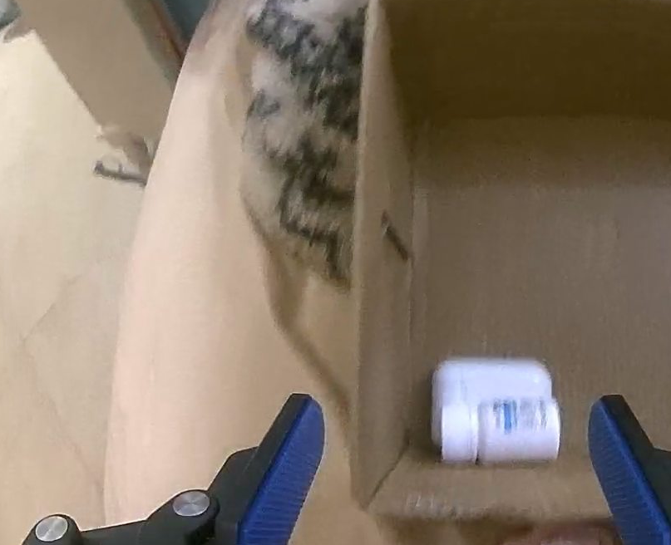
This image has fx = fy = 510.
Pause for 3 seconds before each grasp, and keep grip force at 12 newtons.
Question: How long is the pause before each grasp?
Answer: 3 seconds

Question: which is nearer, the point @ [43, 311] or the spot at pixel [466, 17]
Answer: spot at pixel [466, 17]

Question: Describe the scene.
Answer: An open cardboard box sits on a tan surface, with a small white bottle and another white item near one of its inner corners. A fuzzy black-and-white patterned item lies beside the box, and a pale floor is visible at the left. Two dark gripper fingers with blue pads reach in from the bottom.

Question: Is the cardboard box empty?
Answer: No, it isn't.

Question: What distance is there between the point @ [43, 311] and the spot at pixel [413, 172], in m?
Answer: 0.999

